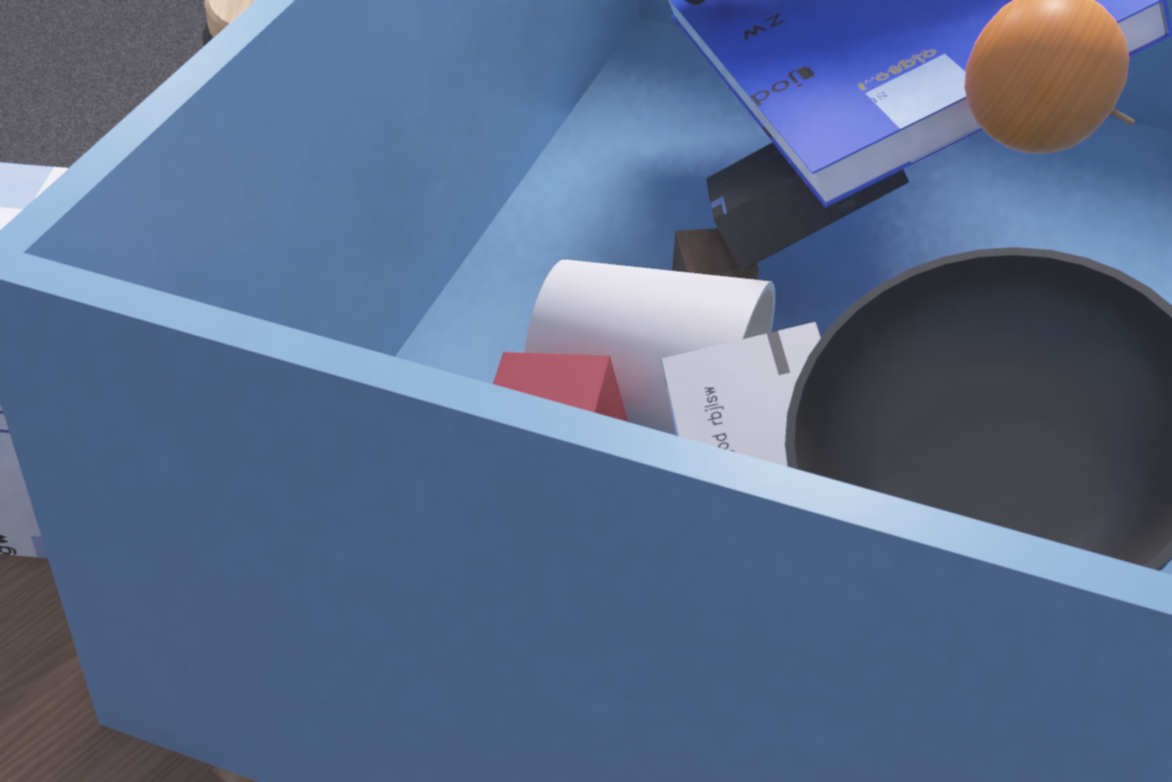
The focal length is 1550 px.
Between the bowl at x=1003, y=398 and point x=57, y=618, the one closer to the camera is the bowl at x=1003, y=398.
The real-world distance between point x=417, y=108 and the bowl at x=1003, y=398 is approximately 31.2 cm.
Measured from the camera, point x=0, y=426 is 59.9 cm away.
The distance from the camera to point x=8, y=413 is 48.0 cm.
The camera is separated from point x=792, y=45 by 73.6 cm.
